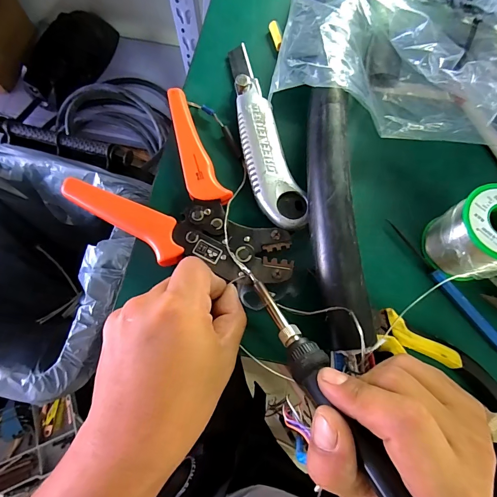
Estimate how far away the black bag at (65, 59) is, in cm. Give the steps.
Edges: (99, 16), (38, 97)
Real span parallel to the image plane: about 33.2 cm
Span in pixels = sqrt((99 - 38)^2 + (97 - 16)^2) = 101 px
Focal length: about 340 px
Distance from the camera = focal length * real span / span in pixels = 340 * 33.2 / 101 = 111.8 cm
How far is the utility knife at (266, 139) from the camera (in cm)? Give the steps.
Edges: (228, 53), (296, 229)
Real span parallel to the image plane: about 16.2 cm
Span in pixels = sqrt((296 - 228)^2 + (229 - 53)^2) = 189 px
Distance from the camera = focal length * real span / span in pixels = 340 * 16.2 / 189 = 29.1 cm
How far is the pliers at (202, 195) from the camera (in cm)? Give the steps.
Edges: (167, 97), (291, 242)
Real span parallel to the image plane: about 14.7 cm
Span in pixels = sqrt((291 - 167)^2 + (242 - 97)^2) = 191 px
Distance from the camera = focal length * real span / span in pixels = 340 * 14.7 / 191 = 26.2 cm
